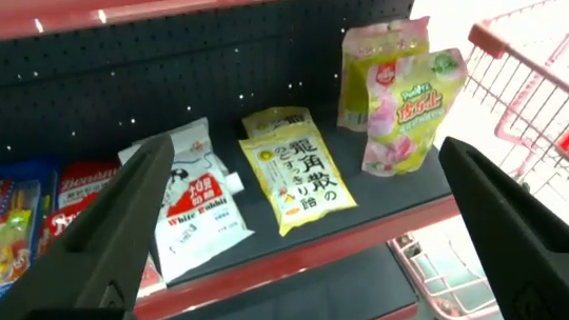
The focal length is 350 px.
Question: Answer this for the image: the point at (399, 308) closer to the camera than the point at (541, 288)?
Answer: No.

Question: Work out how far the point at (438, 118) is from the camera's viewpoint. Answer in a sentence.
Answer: The point at (438, 118) sits about 55.0 cm away.

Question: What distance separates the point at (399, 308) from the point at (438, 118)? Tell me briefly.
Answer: Around 51.8 cm.

